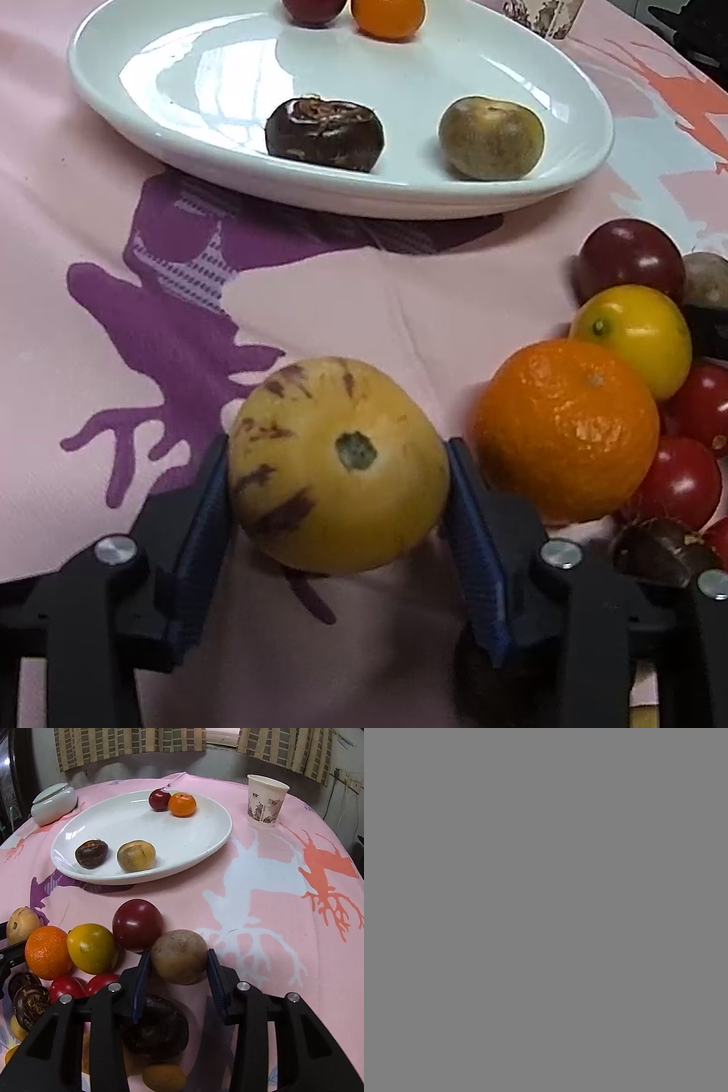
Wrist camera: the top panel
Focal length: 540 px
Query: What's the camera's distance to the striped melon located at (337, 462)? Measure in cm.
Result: Around 9.7 centimeters.
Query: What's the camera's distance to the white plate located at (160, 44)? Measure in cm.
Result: Around 24.3 centimeters.
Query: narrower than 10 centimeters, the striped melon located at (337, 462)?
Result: Yes.
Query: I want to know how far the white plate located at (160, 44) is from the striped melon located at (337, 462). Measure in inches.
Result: Around 9.4 inches.
